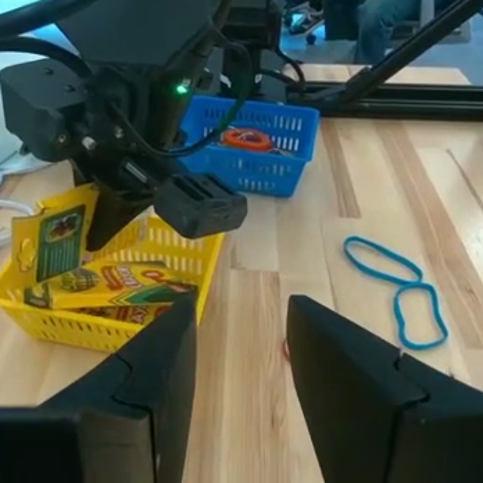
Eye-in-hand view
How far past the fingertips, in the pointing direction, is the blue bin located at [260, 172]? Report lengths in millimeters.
The approach-axis offset between the TCP and the blue bin located at [260, 172] is 363 mm.

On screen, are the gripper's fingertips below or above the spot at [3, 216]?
The gripper's fingertips appear below the spot at [3, 216] in the picture.

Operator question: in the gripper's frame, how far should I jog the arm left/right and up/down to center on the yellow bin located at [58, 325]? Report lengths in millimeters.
To line the gripper up with the yellow bin located at [58, 325] in its own frame, it should move 114 mm left and 111 mm down.

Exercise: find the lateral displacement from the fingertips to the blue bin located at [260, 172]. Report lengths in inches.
The lateral move that lines the hand up with the blue bin located at [260, 172] is 1.8 in right.

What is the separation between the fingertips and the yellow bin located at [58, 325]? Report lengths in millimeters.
From the end effector fingertips to the yellow bin located at [58, 325] it is 240 mm.

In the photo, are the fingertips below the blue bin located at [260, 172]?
Yes.

